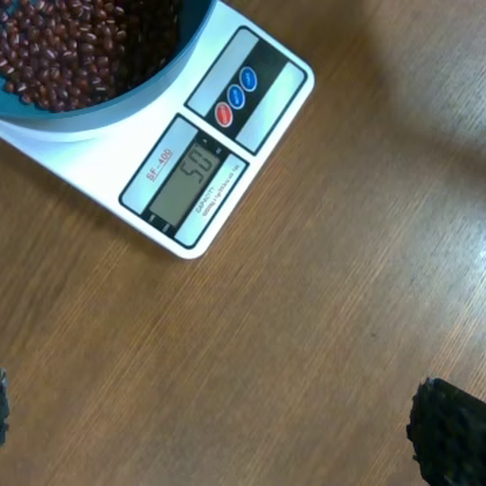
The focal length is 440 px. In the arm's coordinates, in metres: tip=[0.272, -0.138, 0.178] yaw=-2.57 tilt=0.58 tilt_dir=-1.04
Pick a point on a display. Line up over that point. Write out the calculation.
Display: pixel (199, 164)
Spot straight below the gripper: (208, 331)
Gap right in the image ~ -0.007 m
Gap up in the image ~ 0.106 m
Image right, in the arm's axes = (cos(yaw), sin(yaw)) = (cos(-2.57), sin(-2.57)) = (-0.841, -0.541)
Image up, in the arm's axes = (-sin(yaw), cos(yaw)) = (0.541, -0.841)
Move = gap right * image right + gap up * image up = -0.007 * (-0.841, -0.541) + 0.106 * (0.541, -0.841) = (0.063, -0.085) m
Goal = tip + move = (0.272, -0.138) + (0.063, -0.085) = (0.335, -0.223) m
Length of the move = sqrt(0.063**2 + (-0.085)**2) = 0.106 m
Lined up before the move (within 0.02 m)? 0.106 >= 0.02, so no
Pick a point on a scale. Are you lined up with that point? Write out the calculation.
Scale: pixel (169, 166)
Spot straight below the gripper: (208, 331)
Gap right in the image ~ -0.026 m
Gap up in the image ~ 0.102 m
Image right, in the arm's axes = (cos(yaw), sin(yaw)) = (cos(-2.57), sin(-2.57)) = (-0.841, -0.541)
Image up, in the arm's axes = (-sin(yaw), cos(yaw)) = (0.541, -0.841)
Move = gap right * image right + gap up * image up = -0.026 * (-0.841, -0.541) + 0.102 * (0.541, -0.841) = (0.077, -0.072) m
Goal = tip + move = (0.272, -0.138) + (0.077, -0.072) = (0.349, -0.210) m
Length of the move = sqrt(0.077**2 + (-0.072)**2) = 0.105 m
Lined up (within 0.02 m)? 0.105 >= 0.02, so no
